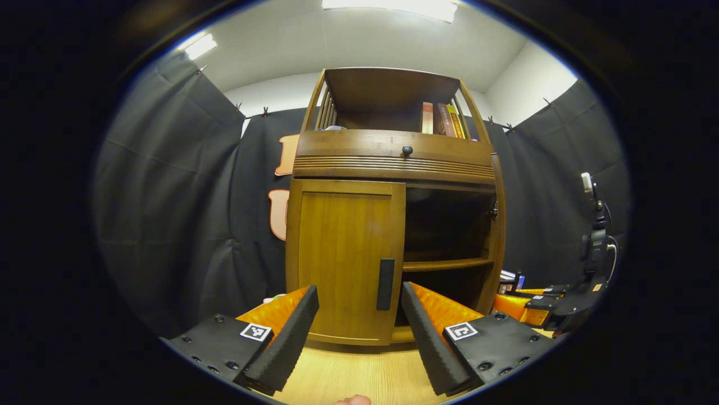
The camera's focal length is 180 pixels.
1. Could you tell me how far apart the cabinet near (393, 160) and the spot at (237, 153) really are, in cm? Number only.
99.1
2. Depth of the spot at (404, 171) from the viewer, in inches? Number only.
15.9
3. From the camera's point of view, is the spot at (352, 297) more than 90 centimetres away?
no
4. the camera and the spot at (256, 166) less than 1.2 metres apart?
yes
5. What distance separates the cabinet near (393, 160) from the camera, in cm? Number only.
40.9
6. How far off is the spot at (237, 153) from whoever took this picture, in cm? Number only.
89.3
